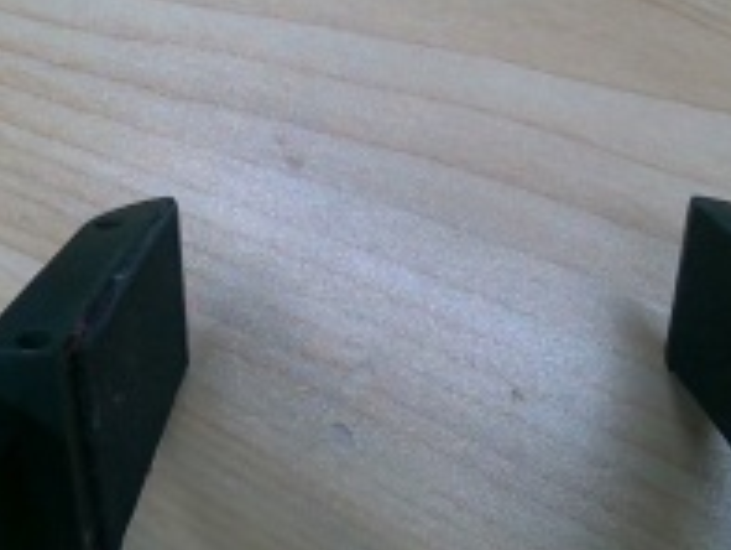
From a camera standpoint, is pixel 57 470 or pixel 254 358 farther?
pixel 254 358

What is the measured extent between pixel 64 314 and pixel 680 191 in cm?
8.8

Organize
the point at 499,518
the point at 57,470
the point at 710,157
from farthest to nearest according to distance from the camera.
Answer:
the point at 710,157 > the point at 499,518 > the point at 57,470

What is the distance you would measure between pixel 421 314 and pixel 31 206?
0.192ft

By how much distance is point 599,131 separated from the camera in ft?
0.399

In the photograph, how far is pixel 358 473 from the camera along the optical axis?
0.330ft

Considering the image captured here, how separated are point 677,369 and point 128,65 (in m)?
0.093

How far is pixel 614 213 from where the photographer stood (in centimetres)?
11.6

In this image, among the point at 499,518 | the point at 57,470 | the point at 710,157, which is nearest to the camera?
the point at 57,470

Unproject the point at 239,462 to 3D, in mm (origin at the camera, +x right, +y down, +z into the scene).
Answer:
(-16, 23, 101)

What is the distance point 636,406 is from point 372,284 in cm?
3.8

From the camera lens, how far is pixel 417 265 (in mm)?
112

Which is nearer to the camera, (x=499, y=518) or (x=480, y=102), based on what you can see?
(x=499, y=518)

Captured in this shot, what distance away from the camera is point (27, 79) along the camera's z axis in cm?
12.6

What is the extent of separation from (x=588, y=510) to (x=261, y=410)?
0.137ft

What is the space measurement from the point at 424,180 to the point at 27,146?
6.0 centimetres

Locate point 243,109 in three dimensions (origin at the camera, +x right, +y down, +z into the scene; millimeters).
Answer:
(-19, -26, 124)

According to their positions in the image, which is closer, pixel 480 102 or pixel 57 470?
pixel 57 470

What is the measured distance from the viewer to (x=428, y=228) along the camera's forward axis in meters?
0.115

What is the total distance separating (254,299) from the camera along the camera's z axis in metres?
0.110

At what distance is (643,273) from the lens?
0.112m

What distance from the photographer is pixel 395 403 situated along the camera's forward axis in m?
0.104

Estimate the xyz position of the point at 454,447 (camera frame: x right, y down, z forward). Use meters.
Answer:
(0.011, 0.021, 0.102)
